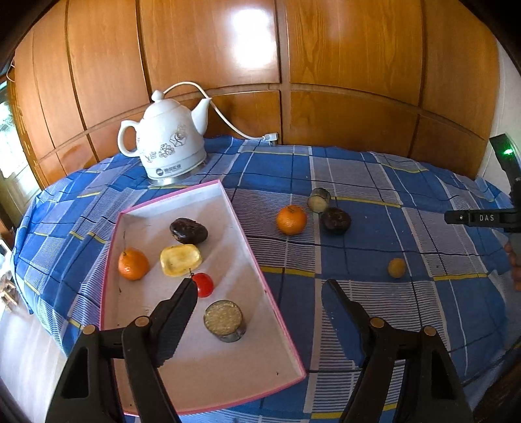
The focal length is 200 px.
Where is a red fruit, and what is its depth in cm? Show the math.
Position in the image: (205, 284)
Edges: (199, 272), (208, 295)
Span in pixels = √((208 − 199)² + (295 − 272)²) = 25 px
True span ≈ 2.5 cm
Depth = focal length × true span ÷ span in pixels = 200 × 2.5 ÷ 25 = 20.0 cm
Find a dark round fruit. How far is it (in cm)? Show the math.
Position in the image: (335, 219)
Edges: (325, 210), (346, 231)
Span in pixels = √((346 − 325)² + (231 − 210)²) = 30 px
True span ≈ 4.0 cm
Depth = focal length × true span ÷ span in pixels = 200 × 4.0 ÷ 30 = 26.7 cm
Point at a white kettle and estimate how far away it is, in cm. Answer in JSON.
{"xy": [169, 132], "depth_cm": 32.5}
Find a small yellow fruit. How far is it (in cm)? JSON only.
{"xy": [397, 265], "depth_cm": 19.9}
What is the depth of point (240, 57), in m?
0.353
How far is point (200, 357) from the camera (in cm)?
15.6
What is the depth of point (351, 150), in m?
0.486
